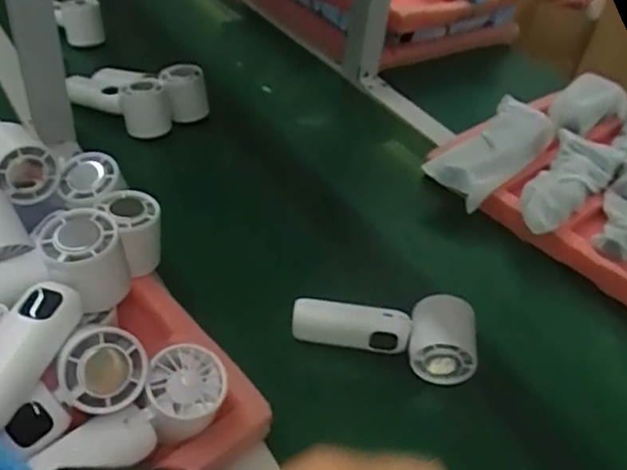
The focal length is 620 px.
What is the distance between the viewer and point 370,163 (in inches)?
43.42

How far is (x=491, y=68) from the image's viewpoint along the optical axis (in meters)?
1.01

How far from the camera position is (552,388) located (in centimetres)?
57.9

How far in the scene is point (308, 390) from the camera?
558 mm

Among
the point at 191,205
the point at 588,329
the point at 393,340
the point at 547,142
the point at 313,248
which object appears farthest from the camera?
the point at 313,248

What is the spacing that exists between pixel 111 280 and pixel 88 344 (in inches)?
2.17

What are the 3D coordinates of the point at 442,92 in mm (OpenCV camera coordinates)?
(210, -233, 1012)

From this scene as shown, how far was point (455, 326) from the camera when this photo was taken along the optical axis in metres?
0.52

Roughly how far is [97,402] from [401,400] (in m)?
0.26

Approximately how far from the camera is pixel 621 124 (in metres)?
0.83

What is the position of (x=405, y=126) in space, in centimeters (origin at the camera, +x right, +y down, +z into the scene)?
(15.1, -17.8, 101.9)

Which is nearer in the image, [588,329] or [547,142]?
[588,329]

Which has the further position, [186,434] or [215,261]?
[215,261]

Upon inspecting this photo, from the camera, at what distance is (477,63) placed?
998mm

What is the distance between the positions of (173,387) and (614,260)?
447mm

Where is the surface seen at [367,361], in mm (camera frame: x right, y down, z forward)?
(47, 109, 537)

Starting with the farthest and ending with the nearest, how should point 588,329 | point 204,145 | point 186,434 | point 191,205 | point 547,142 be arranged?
1. point 191,205
2. point 204,145
3. point 547,142
4. point 588,329
5. point 186,434

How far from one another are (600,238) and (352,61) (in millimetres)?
437

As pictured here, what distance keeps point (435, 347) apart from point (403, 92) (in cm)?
56.1

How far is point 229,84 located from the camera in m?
0.88

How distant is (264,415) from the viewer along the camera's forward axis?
440mm

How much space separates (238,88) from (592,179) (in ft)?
1.67

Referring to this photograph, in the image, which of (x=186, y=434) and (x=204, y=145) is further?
(x=204, y=145)
